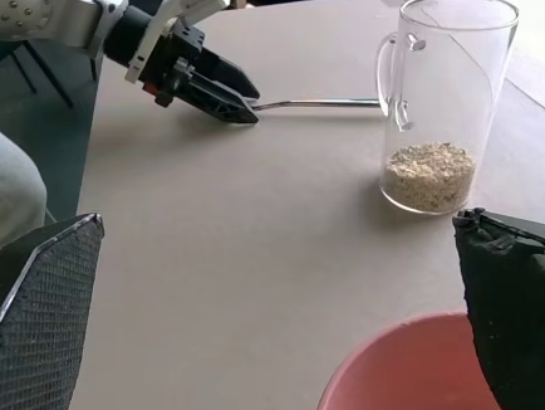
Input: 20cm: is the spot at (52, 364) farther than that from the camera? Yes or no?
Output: no
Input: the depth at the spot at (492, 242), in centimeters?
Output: 8.9
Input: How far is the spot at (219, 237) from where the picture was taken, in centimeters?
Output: 31.6
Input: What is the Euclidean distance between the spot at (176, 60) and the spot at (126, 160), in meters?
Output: 0.086
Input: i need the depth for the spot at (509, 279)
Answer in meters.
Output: 0.082
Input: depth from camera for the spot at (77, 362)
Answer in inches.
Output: 3.3
